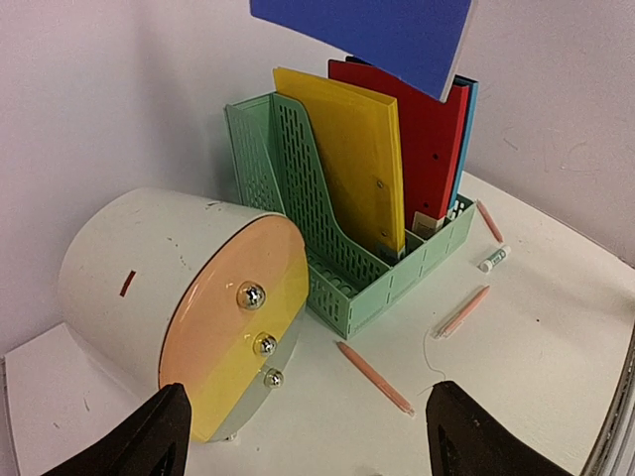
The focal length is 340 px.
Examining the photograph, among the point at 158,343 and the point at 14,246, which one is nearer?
the point at 158,343

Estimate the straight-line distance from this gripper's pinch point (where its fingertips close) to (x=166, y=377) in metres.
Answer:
0.17

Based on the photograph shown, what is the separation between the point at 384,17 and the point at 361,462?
1.446 feet

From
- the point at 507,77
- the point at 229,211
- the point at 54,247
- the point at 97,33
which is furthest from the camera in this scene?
the point at 507,77

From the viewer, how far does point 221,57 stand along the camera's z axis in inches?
19.23

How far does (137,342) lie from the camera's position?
21.9 cm

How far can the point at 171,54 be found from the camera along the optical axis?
43.4 centimetres

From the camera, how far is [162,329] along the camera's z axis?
213 mm

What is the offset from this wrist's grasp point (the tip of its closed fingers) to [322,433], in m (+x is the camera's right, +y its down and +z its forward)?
(0.018, 0.190, 0.264)

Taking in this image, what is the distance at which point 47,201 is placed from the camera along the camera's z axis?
407 mm

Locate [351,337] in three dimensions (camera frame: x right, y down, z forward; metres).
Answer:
(0.063, 0.151, 0.466)

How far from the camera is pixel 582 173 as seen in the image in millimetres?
580

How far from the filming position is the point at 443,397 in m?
0.08

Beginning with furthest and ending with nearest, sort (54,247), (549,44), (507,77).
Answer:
(507,77) → (549,44) → (54,247)

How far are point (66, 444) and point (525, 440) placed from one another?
61.2cm

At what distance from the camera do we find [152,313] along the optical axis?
22.0cm

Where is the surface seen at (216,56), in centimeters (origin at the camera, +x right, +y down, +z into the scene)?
(-14.7, -28.4, 48.3)

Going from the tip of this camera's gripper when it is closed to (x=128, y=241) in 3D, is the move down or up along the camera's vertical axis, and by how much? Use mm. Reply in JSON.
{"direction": "up", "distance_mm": 45}

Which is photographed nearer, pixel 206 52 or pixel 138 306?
pixel 138 306

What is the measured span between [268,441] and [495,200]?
2.263 feet

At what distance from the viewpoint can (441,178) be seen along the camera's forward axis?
1.522ft

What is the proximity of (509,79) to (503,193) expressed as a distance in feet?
0.91

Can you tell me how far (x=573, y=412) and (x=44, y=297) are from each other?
0.85 metres

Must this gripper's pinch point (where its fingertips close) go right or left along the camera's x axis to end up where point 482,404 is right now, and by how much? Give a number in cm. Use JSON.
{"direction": "right", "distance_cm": 22.9}

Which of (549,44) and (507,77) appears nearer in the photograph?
(549,44)

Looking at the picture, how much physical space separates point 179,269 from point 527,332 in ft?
1.64

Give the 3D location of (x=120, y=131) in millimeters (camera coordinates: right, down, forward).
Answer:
(-283, -152, 443)
